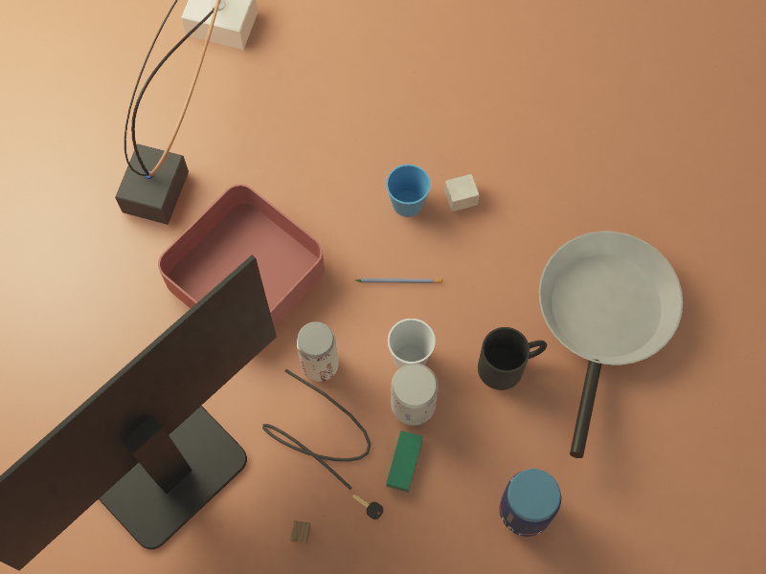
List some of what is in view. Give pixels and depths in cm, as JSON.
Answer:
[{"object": "pan", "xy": [608, 307], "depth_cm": 202.0}, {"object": "pen", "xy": [399, 280], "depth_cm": 203.6}]

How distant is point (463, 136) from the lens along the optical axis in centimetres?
214.7

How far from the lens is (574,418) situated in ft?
6.41

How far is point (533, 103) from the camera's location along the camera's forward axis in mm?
2172

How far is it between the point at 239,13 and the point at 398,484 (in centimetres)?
90.7

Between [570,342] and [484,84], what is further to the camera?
[484,84]

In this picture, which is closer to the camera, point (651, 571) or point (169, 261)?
point (651, 571)

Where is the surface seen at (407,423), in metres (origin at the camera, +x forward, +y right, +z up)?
(1.938, 0.040, -0.222)

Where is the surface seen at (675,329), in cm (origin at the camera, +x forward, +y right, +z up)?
(196.2, 48.3, -7.0)

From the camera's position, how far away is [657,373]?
1.98m

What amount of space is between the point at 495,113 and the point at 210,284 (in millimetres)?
604

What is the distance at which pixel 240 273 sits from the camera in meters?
1.55

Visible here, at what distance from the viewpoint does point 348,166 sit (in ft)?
6.97

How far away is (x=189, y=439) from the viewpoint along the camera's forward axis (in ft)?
6.34

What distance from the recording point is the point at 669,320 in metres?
1.99

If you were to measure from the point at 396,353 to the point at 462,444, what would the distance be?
0.617 feet

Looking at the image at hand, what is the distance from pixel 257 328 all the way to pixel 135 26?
78.5 cm

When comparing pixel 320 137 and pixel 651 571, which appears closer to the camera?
pixel 651 571
